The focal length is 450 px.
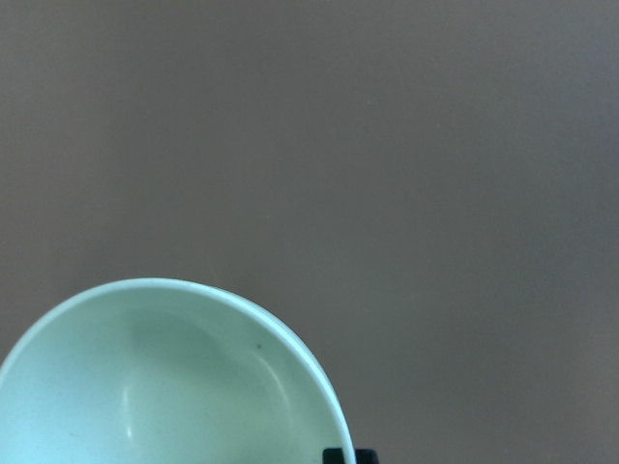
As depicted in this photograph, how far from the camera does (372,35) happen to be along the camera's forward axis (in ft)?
0.66

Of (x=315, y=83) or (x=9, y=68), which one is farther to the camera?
(x=9, y=68)

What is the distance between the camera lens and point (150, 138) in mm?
233

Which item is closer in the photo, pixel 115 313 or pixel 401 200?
pixel 115 313

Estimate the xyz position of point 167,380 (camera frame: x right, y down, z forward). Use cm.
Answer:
(-5.9, 6.2, 18.6)

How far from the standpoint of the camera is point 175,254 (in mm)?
232

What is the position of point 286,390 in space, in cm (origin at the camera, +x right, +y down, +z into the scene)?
(-1.0, 6.8, 19.2)

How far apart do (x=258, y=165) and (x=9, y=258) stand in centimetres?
16.6

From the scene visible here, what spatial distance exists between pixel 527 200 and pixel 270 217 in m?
0.12

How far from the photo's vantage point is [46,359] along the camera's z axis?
171mm

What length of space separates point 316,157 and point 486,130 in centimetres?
7.5

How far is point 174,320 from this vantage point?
7.27 inches

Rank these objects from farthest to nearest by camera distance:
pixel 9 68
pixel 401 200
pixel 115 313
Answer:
pixel 9 68 → pixel 401 200 → pixel 115 313

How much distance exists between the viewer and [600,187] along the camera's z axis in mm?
180

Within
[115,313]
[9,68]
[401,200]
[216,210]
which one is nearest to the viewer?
[115,313]

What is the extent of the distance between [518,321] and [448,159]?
7.6 centimetres

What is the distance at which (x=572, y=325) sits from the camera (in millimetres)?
185

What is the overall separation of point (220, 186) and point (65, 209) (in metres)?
0.10

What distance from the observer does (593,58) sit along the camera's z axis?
178mm

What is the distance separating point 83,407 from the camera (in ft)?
0.58

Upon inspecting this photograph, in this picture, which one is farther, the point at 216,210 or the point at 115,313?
the point at 216,210

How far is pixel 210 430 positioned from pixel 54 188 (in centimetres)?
16.2

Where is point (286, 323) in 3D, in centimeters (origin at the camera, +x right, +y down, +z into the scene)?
(-1.2, 4.5, 21.8)
